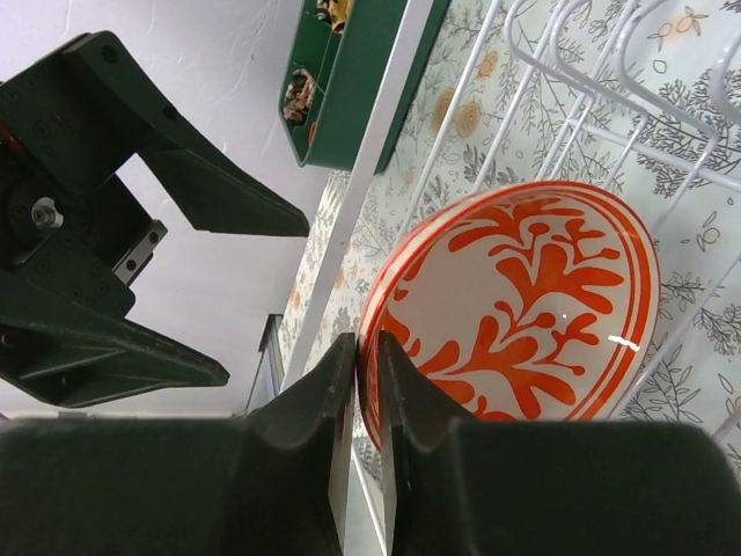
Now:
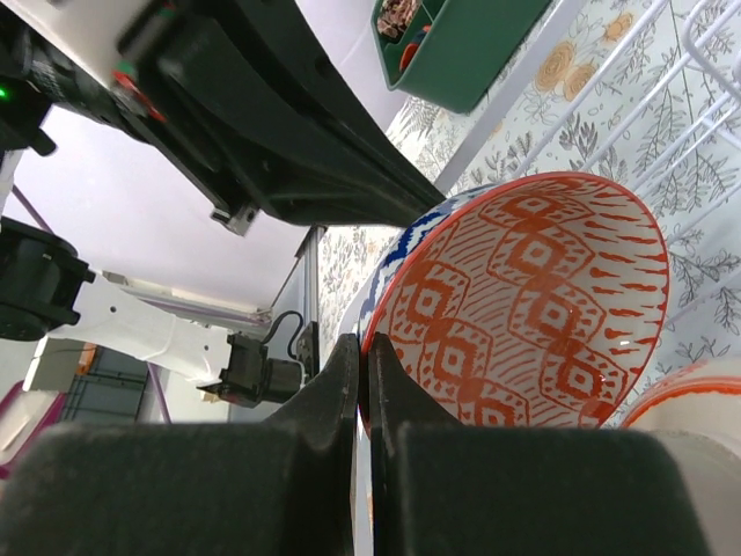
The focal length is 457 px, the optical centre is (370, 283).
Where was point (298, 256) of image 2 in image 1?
[261, 350]
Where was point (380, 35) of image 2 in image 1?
[287, 121]
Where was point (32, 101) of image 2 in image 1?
out of view
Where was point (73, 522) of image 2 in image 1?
on the gripper
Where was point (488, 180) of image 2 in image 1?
[412, 229]
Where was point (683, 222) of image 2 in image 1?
hidden
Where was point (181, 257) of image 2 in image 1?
hidden
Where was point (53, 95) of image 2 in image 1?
out of view
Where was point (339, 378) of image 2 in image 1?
on the gripper
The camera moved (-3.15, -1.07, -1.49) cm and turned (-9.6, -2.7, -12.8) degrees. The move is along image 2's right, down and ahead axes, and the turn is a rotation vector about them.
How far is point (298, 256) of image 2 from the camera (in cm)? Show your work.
Match in image 1: (261, 350)
Lens distortion: small
Without the rotation = (261, 350) rotated by (9.6, 2.7, 12.8) degrees = (281, 250)
Disparity in x = 281 - 298 = -17 px
Pixels from centre = 281 - 370 = -89 px
Depth = (focal length * move right - pixels from centre * move ahead) / disparity = (457 * (-3.15) - (-89) * (-1.49)) / (-17) = (-1439.55 - 132.61) / (-17) = -1572.16 / (-17) = 92.5 cm
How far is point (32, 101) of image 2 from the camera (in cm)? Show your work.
Match in image 1: out of view, so can't triangulate
Depth by eye ~ 21.9 cm
